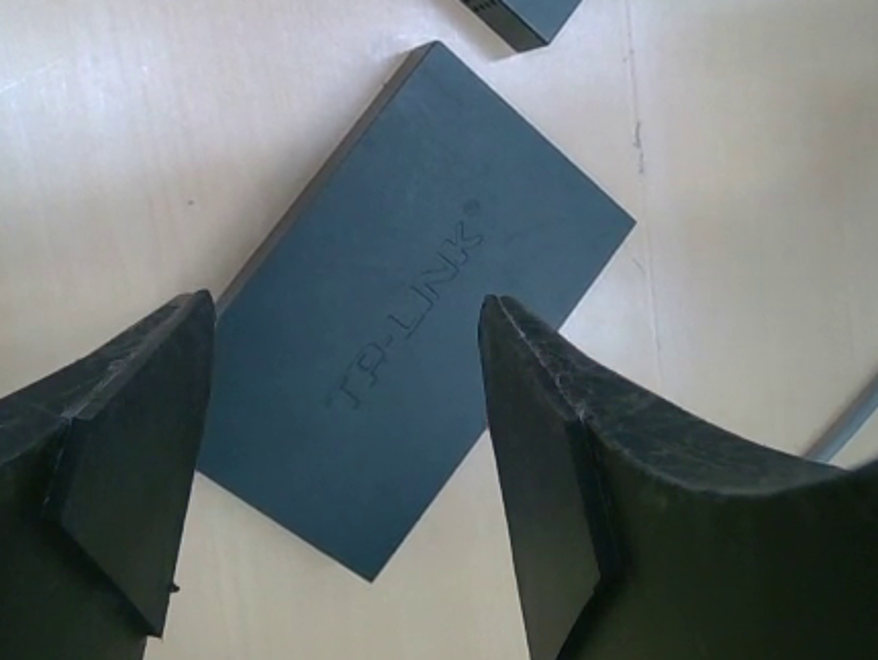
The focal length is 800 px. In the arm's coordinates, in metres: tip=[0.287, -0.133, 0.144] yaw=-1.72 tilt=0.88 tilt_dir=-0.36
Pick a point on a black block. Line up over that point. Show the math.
Black block: at (346, 409)
Spot straight below the gripper: (274, 263)
Error right in the picture ≈ 0.024 m
Error up in the picture ≈ -0.049 m
Picture right, in the arm's axes = (cos(yaw), sin(yaw)) = (cos(-1.72), sin(-1.72)) = (-0.149, -0.989)
Picture up, in the arm's axes = (-sin(yaw), cos(yaw)) = (0.989, -0.149)
Move = error right × picture right + error up × picture up = 0.024 × (-0.149, -0.989) + (-0.049) × (0.989, -0.149) = (-0.052, -0.016) m
New position = tip + move = (0.287, -0.133) + (-0.052, -0.016) = (0.235, -0.149) m
Distance to move = √((-0.052)² + (-0.016)²) = 0.054 m
Already lined up (within 0.02 m)? 0.054 ≥ 0.02, so no
